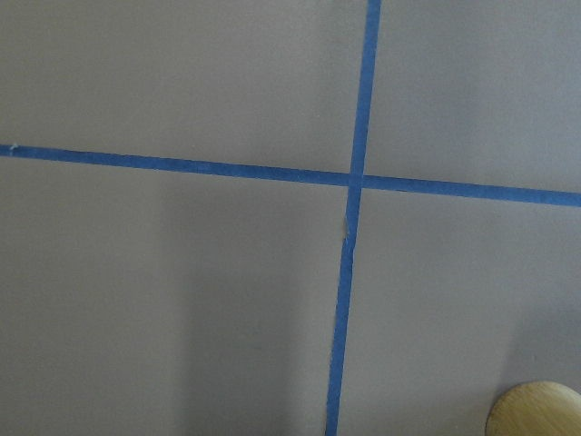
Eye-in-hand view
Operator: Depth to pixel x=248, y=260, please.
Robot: 0.33 metres
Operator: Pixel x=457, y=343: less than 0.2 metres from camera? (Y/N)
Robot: N
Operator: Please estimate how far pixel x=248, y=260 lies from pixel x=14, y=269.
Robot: 0.20 metres
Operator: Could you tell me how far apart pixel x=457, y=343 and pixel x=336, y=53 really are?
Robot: 0.24 metres
